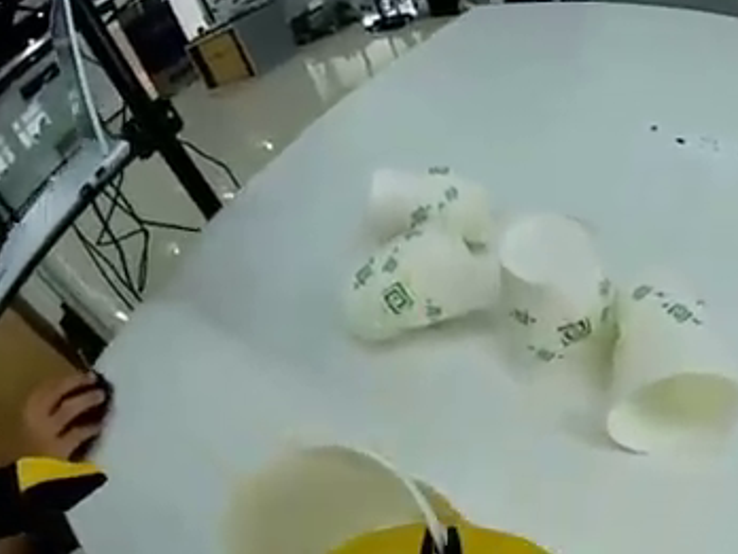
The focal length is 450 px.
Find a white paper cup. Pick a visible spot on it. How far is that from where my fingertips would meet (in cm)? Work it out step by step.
Where the fingertips would meet: pixel (474, 490), depth ~ 12.8 cm
White paper cup: pixel (408, 200), depth ~ 31.9 cm
Forward = object depth - fingertip depth = 31.9 - 12.8 = 19.1 cm
Right of the fingertips ~ -3.3 cm
Down from the fingertips ~ -13.4 cm
Distance = sqrt(forward**2 + right**2 + down**2) = sqrt(19.1**2 + (-3.3)**2 + (-13.4)**2) = 23.6 cm
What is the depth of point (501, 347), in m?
0.283
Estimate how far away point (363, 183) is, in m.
0.458
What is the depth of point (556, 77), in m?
0.522
